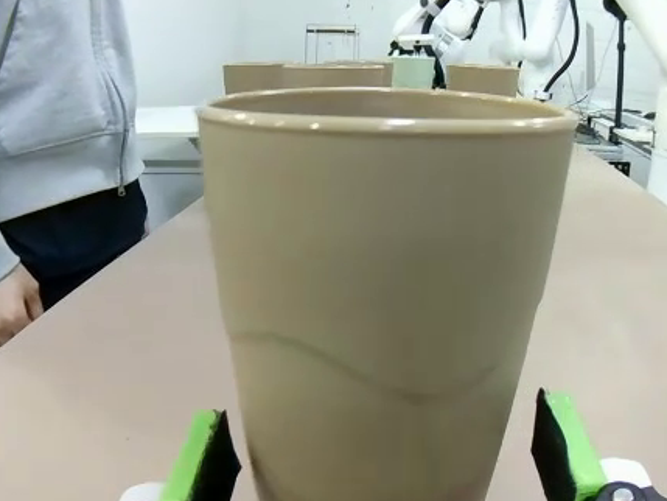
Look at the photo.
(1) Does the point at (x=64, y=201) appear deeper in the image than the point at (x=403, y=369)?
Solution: yes
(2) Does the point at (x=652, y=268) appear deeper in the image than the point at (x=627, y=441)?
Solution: yes
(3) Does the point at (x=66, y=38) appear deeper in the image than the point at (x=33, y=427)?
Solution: yes
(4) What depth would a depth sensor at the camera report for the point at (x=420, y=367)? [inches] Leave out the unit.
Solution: 4.0
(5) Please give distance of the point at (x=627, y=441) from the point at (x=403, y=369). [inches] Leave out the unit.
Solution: 8.2
